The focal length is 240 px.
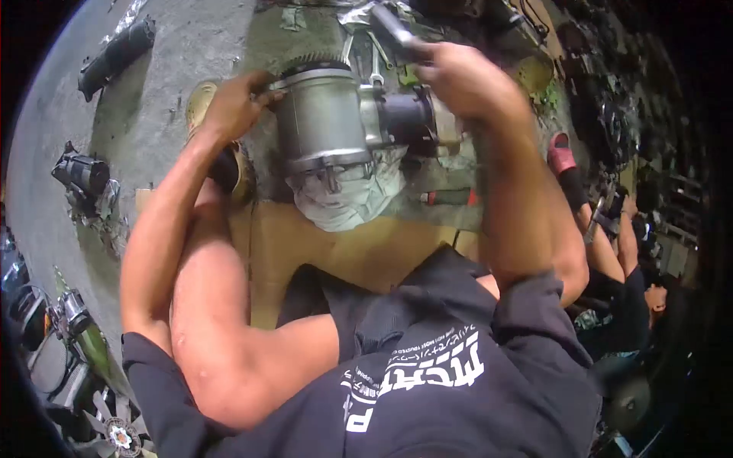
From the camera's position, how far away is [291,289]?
1.418ft

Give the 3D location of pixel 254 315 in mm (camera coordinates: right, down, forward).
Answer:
(-265, 206, 538)

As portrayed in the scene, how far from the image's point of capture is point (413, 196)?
509 mm

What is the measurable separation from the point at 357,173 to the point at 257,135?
0.238m

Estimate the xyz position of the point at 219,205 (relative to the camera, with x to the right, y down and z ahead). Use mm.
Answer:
(-216, -46, 321)

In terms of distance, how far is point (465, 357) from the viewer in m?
0.221

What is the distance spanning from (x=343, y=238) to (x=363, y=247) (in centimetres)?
5.0

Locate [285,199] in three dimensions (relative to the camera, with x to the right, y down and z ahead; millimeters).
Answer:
(-156, -76, 483)

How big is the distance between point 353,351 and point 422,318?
0.122 metres

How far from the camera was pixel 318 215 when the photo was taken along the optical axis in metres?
0.485

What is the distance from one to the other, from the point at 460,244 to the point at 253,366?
0.519 m

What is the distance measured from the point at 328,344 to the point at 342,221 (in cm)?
26.3

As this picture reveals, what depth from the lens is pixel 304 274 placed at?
456 millimetres

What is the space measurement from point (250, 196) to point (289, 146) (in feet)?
0.633

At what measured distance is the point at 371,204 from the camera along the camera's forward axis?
0.452m

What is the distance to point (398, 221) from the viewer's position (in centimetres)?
52.1

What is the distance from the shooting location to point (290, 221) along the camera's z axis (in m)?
0.498

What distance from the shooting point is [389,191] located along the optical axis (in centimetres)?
46.4
